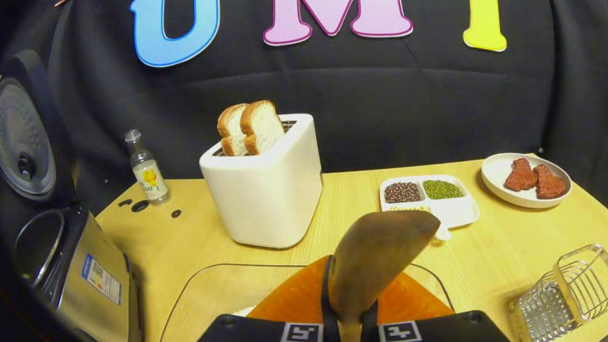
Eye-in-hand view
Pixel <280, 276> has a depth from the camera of 302 mm.
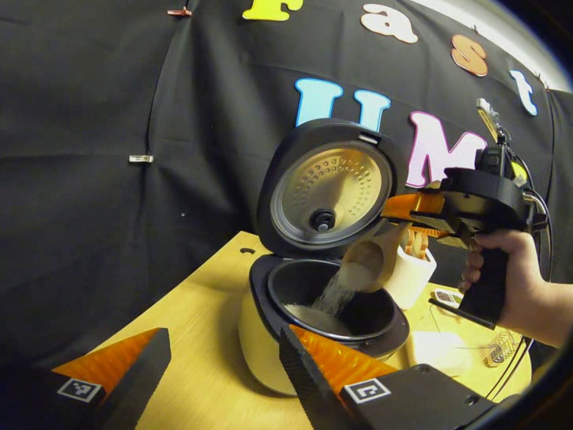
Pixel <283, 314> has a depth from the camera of 291 mm.
